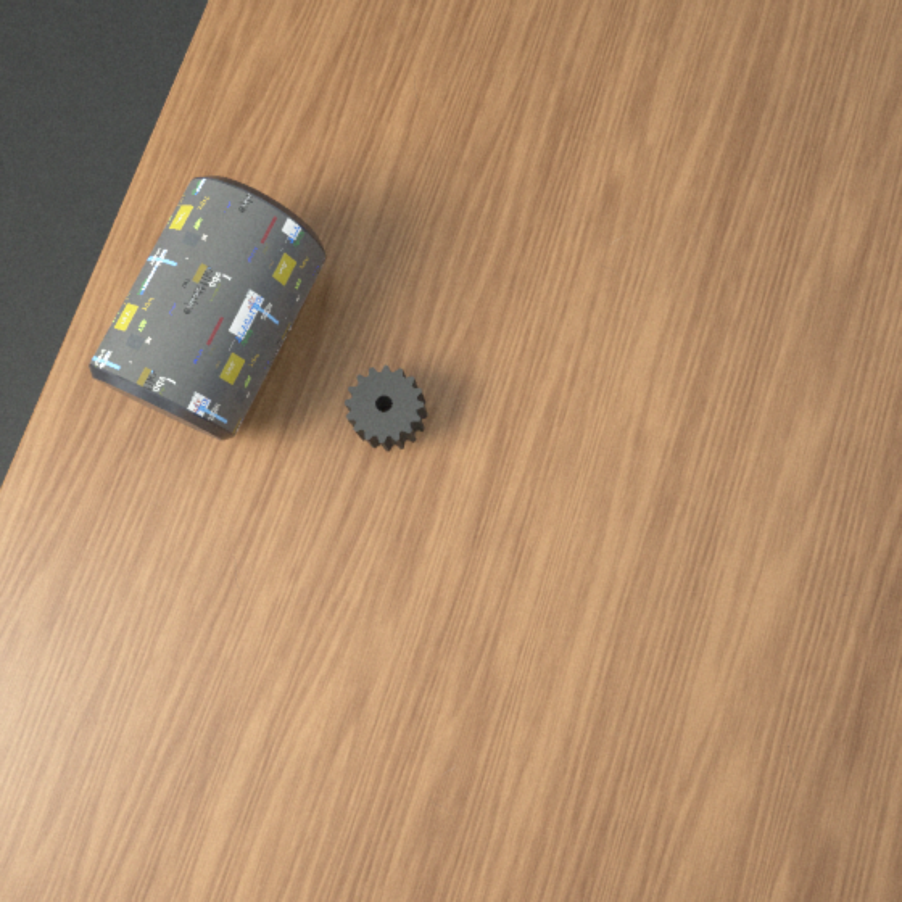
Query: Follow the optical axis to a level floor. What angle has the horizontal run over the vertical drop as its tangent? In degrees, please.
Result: 11 degrees
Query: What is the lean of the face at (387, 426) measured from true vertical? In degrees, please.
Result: 90 degrees
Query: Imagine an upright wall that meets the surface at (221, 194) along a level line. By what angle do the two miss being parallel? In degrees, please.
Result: 83 degrees
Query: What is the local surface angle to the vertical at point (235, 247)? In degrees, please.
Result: 70 degrees
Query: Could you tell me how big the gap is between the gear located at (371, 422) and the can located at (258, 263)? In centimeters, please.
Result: 3.9 cm
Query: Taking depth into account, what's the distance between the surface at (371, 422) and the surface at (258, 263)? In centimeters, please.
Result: 9.1 cm
